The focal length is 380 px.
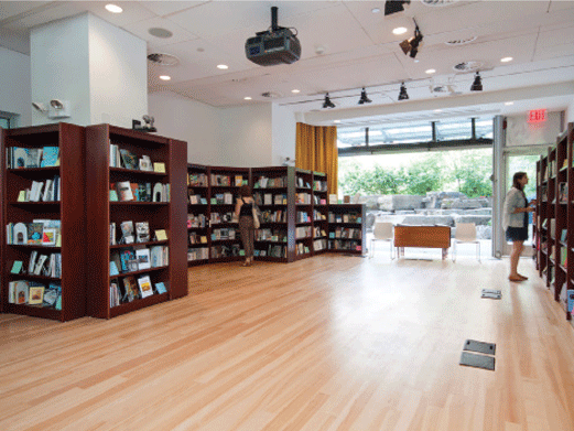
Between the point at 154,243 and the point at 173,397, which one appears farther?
the point at 154,243

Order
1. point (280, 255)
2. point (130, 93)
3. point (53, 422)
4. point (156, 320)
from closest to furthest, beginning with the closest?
point (53, 422)
point (156, 320)
point (130, 93)
point (280, 255)

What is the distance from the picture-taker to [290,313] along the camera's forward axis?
440 centimetres

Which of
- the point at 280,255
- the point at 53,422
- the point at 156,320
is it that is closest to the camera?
the point at 53,422

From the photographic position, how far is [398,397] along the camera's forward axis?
8.02 ft

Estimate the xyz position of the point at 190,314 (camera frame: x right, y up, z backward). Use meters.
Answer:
(-1.11, -1.14, -4.41)

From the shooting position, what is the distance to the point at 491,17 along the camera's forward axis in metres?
4.78

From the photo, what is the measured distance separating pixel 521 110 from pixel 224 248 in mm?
7531

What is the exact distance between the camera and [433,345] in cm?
334

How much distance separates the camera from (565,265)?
4.21 m

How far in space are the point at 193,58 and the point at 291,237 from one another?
4098 millimetres

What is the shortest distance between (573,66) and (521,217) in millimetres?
3064

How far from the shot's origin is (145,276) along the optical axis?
4.92 m

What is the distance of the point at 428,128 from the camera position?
10.1m

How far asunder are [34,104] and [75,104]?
55cm

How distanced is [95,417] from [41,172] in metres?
3.46

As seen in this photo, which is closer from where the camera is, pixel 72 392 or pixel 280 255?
pixel 72 392

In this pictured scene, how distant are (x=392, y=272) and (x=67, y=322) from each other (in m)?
5.17

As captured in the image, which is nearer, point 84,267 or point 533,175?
point 84,267

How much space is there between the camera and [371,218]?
11.2 meters

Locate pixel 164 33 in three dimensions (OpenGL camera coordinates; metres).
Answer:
(-1.67, 2.49, -5.28)

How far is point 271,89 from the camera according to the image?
8.08 m

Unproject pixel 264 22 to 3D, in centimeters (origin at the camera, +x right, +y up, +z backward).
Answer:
(-28, 251, -499)
